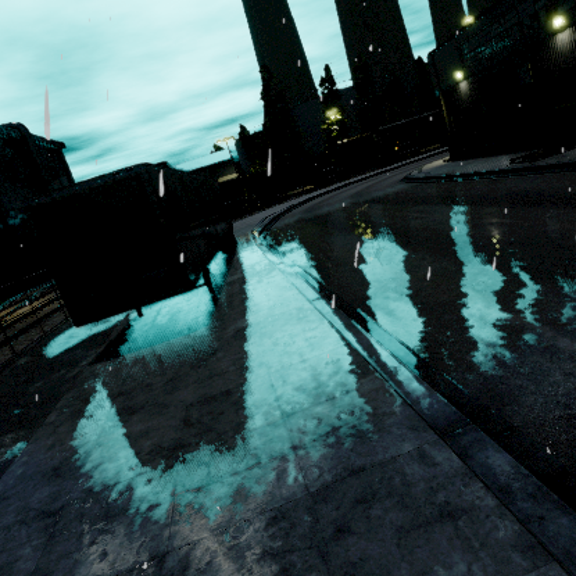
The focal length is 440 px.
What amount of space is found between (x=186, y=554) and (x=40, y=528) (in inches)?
78.7

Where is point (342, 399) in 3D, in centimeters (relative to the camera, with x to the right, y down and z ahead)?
(64, 127, 518)

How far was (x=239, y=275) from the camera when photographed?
48.9ft

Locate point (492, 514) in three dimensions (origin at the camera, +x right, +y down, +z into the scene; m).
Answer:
(1.41, 1.55, 3.07)

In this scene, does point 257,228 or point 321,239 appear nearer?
point 321,239

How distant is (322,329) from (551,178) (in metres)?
12.9

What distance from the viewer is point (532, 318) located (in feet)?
20.0

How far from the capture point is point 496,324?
20.6ft

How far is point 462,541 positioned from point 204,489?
245 centimetres

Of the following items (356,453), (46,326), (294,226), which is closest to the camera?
(356,453)

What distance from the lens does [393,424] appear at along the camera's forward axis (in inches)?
173

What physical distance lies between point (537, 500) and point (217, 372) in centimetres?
505

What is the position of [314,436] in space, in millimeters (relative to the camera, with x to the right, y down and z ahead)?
(282, 1522, 4646)

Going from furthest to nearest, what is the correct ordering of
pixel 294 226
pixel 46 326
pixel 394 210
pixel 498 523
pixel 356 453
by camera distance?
pixel 294 226
pixel 394 210
pixel 46 326
pixel 356 453
pixel 498 523

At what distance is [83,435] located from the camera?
656cm

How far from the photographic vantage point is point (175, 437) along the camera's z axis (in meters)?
5.59

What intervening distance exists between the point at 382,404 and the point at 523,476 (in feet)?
5.60

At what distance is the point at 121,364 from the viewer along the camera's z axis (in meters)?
9.35

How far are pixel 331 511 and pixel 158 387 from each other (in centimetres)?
451

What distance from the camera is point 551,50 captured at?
65.7 feet

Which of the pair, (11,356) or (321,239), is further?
(321,239)

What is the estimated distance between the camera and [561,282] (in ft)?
22.7

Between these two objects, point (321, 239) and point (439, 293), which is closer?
point (439, 293)
